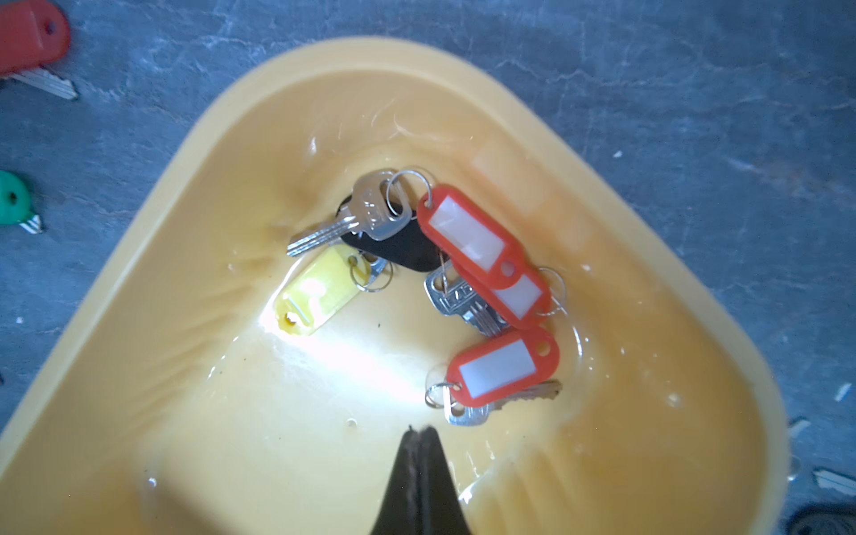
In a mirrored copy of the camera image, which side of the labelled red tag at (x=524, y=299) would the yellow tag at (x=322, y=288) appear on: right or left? right
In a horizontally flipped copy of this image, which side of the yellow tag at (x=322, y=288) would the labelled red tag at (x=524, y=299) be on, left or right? left
